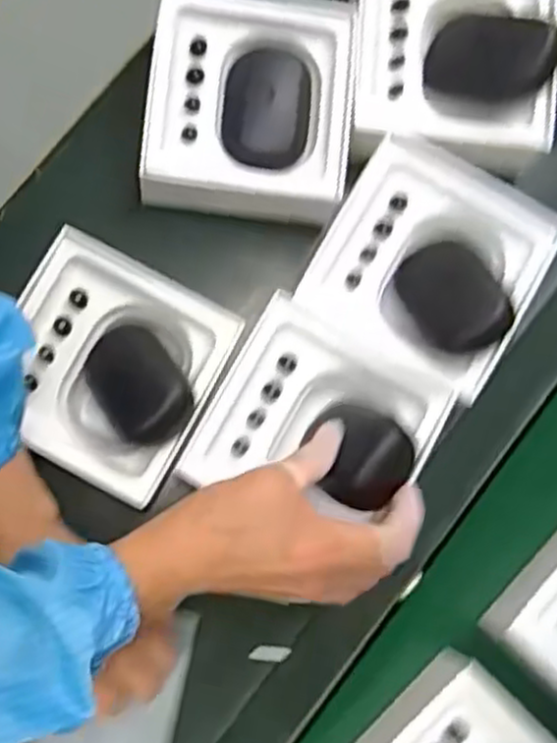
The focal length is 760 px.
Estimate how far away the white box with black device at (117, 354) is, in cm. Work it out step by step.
Endpoints: (156, 271), (53, 464)
True size ≈ 14.4 cm
Size in the image = √((156 − 53)² + (464 − 271)²) = 219 px
Depth = focal length × true size / size in the image = 760 × 14.4 / 219 = 50.0 cm
